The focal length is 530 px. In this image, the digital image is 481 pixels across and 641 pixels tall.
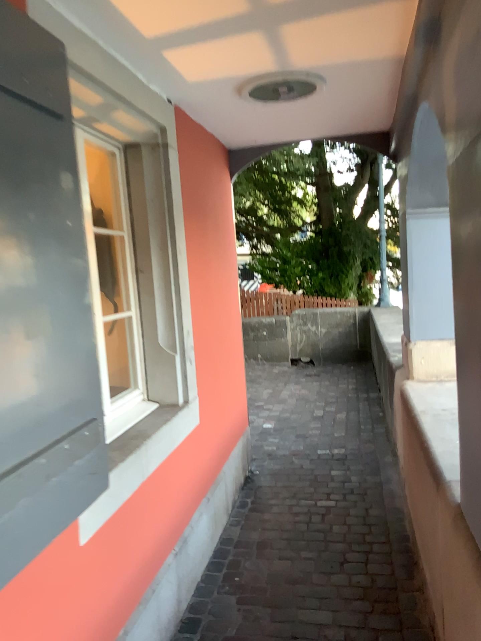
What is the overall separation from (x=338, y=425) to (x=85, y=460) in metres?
3.30

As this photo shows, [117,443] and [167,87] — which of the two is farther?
[167,87]

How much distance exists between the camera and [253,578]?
7.81 feet

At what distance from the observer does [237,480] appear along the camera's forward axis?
3346mm

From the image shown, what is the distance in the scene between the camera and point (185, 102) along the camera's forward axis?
2.56 metres

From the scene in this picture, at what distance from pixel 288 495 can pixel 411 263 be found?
61.2 inches

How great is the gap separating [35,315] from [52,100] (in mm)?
552

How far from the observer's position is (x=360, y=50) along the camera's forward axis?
201 cm

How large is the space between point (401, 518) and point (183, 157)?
2.18 metres

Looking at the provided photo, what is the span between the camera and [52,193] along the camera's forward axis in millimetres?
1328

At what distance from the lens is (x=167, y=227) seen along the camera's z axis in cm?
242

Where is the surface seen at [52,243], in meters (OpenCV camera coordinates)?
(-0.46, -0.17, 1.32)

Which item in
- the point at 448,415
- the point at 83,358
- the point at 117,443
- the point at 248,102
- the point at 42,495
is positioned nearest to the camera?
the point at 42,495

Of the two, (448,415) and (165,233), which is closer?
(448,415)

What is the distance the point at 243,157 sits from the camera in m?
3.66

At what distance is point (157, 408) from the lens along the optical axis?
89.6 inches

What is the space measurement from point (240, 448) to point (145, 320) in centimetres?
162

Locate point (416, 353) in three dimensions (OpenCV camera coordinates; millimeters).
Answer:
(1050, 236, 3168)

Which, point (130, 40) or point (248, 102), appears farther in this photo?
point (248, 102)

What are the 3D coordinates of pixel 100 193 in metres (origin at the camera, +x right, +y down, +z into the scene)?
(-0.66, -0.57, 2.51)

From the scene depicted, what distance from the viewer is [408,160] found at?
9.27ft

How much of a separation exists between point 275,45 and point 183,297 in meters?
1.10

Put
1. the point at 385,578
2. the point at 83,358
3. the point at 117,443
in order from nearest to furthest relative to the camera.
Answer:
the point at 83,358 → the point at 117,443 → the point at 385,578
